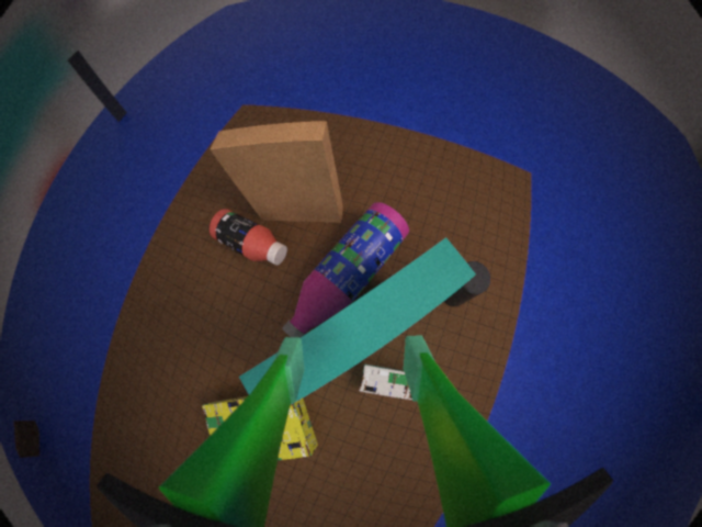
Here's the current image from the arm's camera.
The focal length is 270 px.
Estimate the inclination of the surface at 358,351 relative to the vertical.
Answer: approximately 90 degrees
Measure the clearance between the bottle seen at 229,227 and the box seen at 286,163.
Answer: approximately 16 millimeters
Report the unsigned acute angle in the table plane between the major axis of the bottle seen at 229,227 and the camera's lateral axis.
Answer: approximately 28 degrees
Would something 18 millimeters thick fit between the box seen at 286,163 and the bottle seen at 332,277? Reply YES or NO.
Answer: YES
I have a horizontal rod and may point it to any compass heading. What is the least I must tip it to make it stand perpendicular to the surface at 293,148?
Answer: approximately 0 degrees
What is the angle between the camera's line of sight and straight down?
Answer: approximately 19 degrees
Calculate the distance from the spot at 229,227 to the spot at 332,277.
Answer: approximately 178 millimeters
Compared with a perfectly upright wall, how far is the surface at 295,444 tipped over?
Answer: approximately 90 degrees
